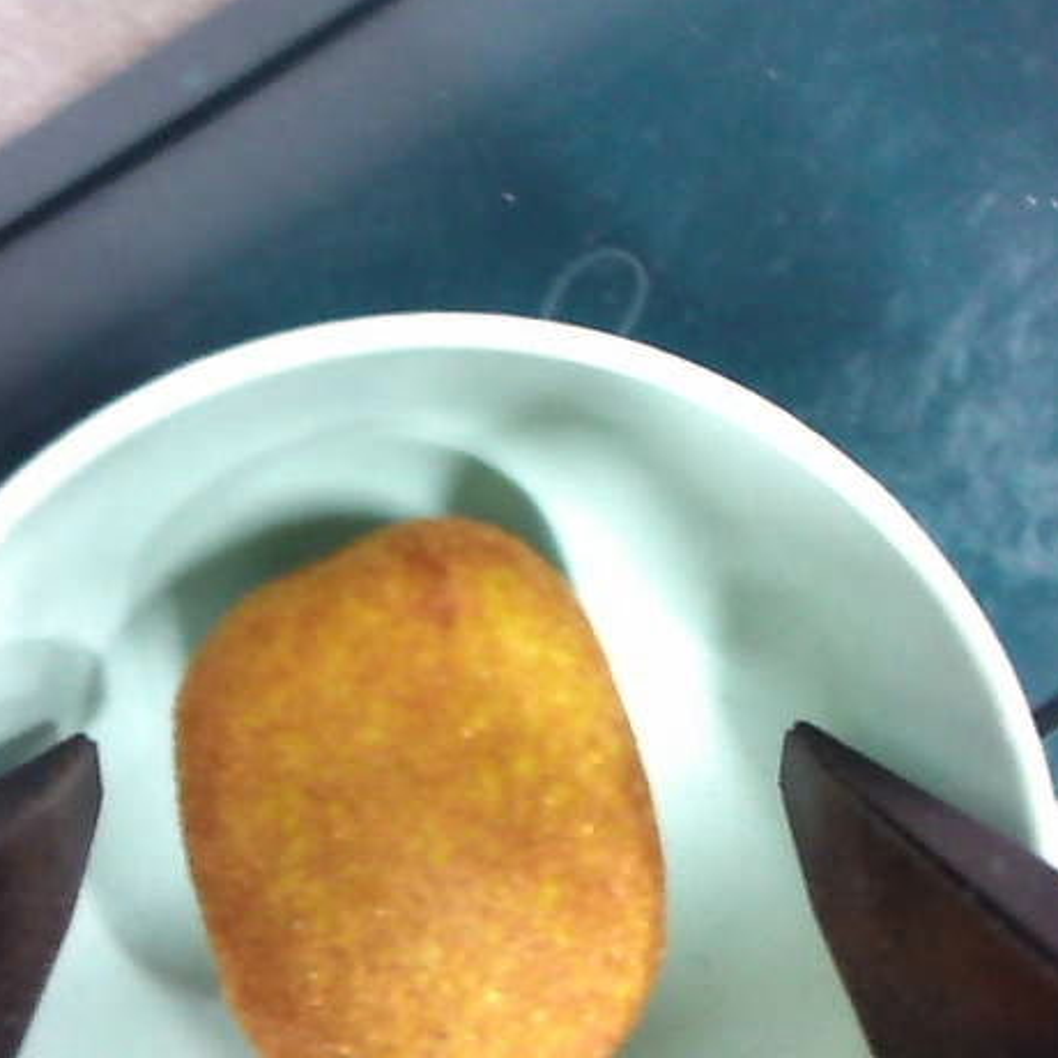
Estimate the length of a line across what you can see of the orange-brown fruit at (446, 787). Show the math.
Real span ≈ 5.3 cm
Edge pixels: (180, 787), (647, 787)
Span in pixels = 647 − 180 = 467 px
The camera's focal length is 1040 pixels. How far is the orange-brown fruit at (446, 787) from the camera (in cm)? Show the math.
Depth = focal length × real span / span in pixels = 1040 × 5.3 / 467 = 11.8 cm
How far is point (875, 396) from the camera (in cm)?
16.4
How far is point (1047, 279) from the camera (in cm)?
16.4
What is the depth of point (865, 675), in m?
0.121
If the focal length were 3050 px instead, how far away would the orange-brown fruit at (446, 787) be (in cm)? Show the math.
Depth = focal length × real span / span in pixels = 3050 × 5.3 / 467 = 34.6 cm
